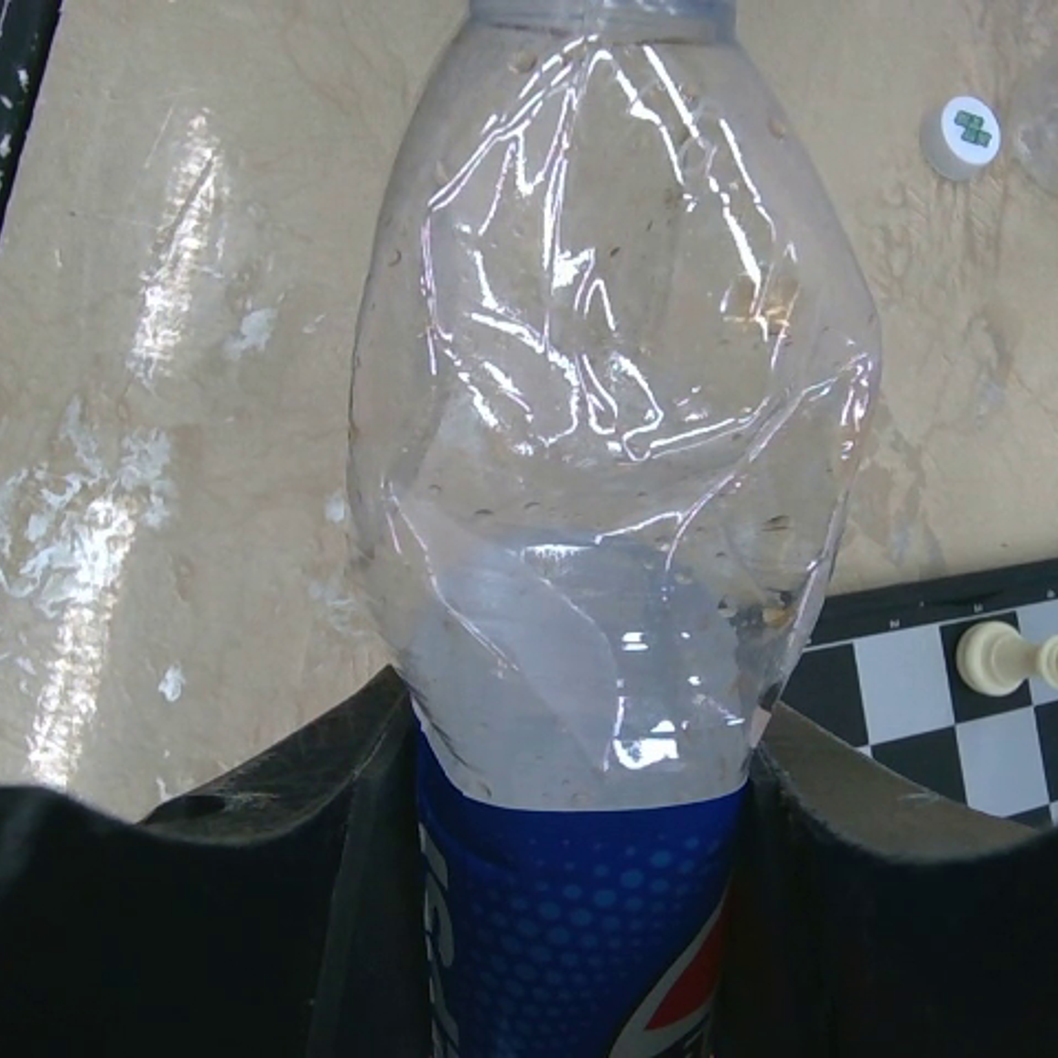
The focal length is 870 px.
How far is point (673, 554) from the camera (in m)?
0.074
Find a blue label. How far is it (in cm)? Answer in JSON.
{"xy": [571, 920], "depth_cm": 8.5}
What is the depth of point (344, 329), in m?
0.272
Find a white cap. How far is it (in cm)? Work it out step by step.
Position in the image: (959, 131)
Endpoints: (926, 158), (997, 119)
Size in the image = √((997 − 926)² + (158 − 119)²) = 81 px
Real size ≈ 3.3 cm
Depth = focal length × real size ÷ size in the image = 870 × 3.3 ÷ 81 = 35.4 cm
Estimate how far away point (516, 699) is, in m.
0.076
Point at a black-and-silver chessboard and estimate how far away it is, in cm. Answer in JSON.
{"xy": [1041, 759], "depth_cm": 31.3}
